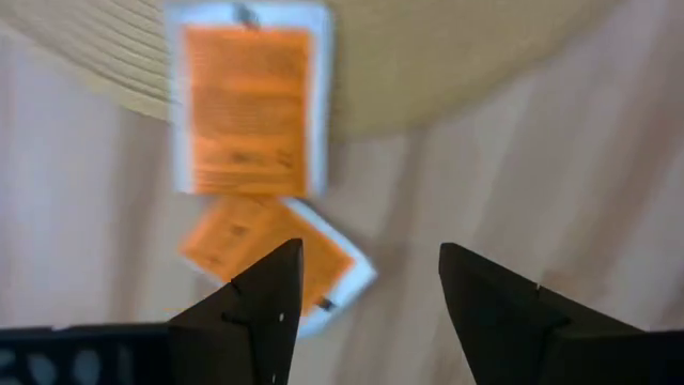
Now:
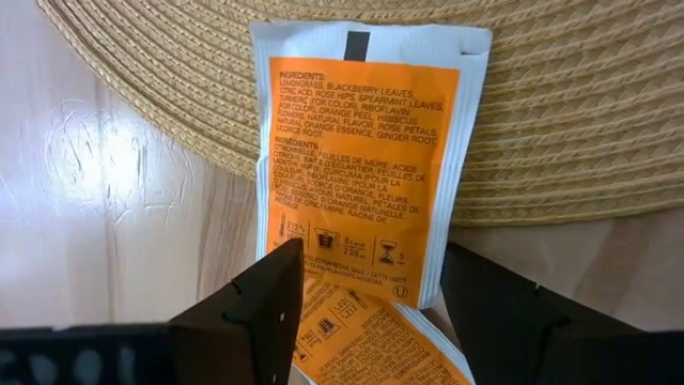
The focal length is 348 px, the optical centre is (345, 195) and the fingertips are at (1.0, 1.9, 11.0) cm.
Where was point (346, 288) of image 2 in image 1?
[253, 195]
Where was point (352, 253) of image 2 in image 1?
[256, 164]
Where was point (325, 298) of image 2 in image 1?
[237, 208]
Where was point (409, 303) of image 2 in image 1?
[298, 193]
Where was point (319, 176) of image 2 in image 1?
[226, 113]
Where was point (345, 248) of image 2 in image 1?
[251, 161]
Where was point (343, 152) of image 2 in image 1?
[244, 93]
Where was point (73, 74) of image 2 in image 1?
out of view
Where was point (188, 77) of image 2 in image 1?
[100, 34]
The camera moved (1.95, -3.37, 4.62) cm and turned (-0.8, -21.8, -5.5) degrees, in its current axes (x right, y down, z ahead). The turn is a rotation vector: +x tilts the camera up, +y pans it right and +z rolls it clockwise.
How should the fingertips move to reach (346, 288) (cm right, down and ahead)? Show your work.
Match in image 1: (253, 195)
Lens distortion: small
Without the rotation = (253, 195) rotated by (0.8, 21.8, 5.5) degrees = (388, 188)
Shift in y = 188 - 288 = -100 px
Pixels from centre = 188 - 195 = -7 px
Depth = (focal length × move down - pixels from centre × move ahead) / shift = (348 × (-3.37) - (-7) × 4.62) / (-100) = (-1172.76 - (-32.34)) / (-100) = -1140.42 / (-100) = 11.4 cm
Right of the camera = (x - centre x) × depth / focal length = (346 - 345) × 11.4 / 348 = 0.0 cm
Down from the camera = (y - centre y) × depth / focal length = (288 - 195) × 11.4 / 348 = 3.0 cm
From the fingertips = (right, down, depth) - fingertips = (0.0, 3.0, 11.4) - (1.0, 1.9, 11.0) = (-1.0, 1.1, 0.4) cm
Between the fingers? maybe
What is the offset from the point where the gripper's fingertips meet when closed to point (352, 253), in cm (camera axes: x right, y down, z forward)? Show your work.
Match in image 1: (256, 164)
Lens distortion: small
Without the rotation = (256, 164) rotated by (0.8, 21.8, 5.5) degrees = (394, 158)
Shift in y = 158 - 253 = -95 px
Pixels from centre = 158 - 195 = -37 px
Depth = (focal length × move down - pixels from centre × move ahead) / shift = (348 × (-3.37) - (-37) × 4.62) / (-95) = (-1172.76 - (-170.94)) / (-95) = -1001.82 / (-95) = 10.5 cm
Right of the camera = (x - centre x) × depth / focal length = (352 - 345) × 10.5 / 348 = 0.2 cm
Down from the camera = (y - centre y) × depth / focal length = (253 - 195) × 10.5 / 348 = 1.8 cm
From the fingertips = (right, down, depth) - fingertips = (0.2, 1.8, 10.5) - (1.0, 1.9, 11.0) = (-0.8, -0.1, -0.5) cm
Between the fingers? yes
